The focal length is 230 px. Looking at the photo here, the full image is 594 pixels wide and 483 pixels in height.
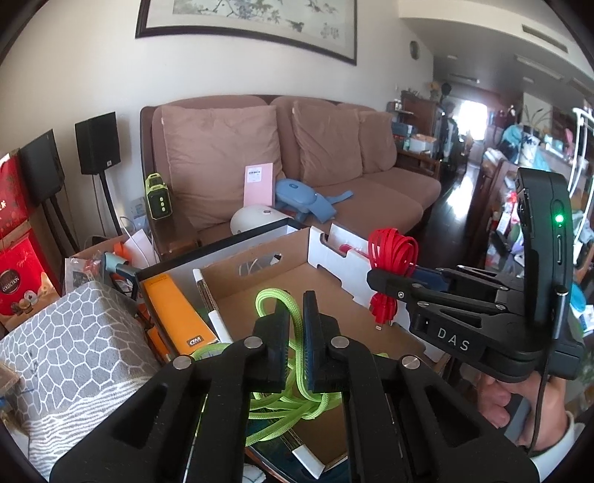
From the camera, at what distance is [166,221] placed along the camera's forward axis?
1.722 feet

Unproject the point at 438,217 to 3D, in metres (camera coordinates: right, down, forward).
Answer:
(1.508, -0.234, 2.071)

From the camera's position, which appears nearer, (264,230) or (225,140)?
(264,230)

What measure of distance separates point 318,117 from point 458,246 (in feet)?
5.07

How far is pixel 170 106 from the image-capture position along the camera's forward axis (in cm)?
72.0

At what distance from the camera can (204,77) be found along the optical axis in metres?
0.89

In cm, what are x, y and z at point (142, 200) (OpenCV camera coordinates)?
(-71.2, -18.2, 89.0)

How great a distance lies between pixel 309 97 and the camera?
4.528 ft

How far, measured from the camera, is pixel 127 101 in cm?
68.9

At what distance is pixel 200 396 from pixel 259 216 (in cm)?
66.5

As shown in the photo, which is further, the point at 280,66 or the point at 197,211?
the point at 280,66

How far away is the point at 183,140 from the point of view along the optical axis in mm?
743

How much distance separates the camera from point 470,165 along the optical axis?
3.52 meters

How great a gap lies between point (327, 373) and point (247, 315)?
22.3 cm

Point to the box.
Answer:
[259,286]

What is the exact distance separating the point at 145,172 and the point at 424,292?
111.7 cm

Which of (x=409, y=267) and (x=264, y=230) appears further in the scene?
(x=264, y=230)

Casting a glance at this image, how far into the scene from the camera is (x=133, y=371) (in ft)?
0.61
